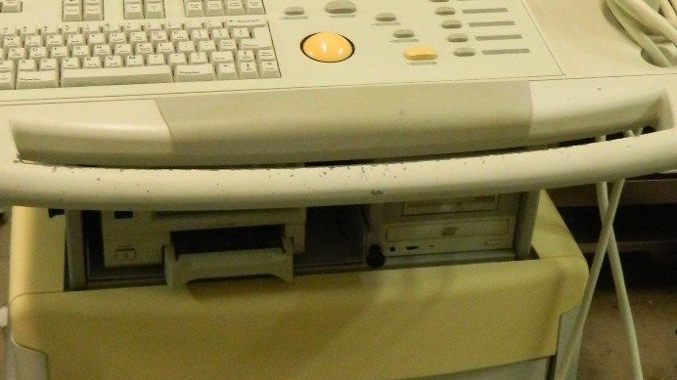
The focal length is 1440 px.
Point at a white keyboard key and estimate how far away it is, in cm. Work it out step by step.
Pixel: (115, 76)
Endpoints: (63, 81), (167, 75)
Size in the image = √((167 - 63)² + (81 - 75)²) = 104 px
True size ≈ 9.0 cm
Depth = focal length · true size / size in the image = 1440 · 9.0 / 104 = 124.6 cm
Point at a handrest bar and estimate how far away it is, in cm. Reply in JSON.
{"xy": [374, 177], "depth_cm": 116.6}
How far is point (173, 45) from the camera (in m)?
1.264
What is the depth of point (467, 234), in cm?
144.6
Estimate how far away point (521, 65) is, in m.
1.269
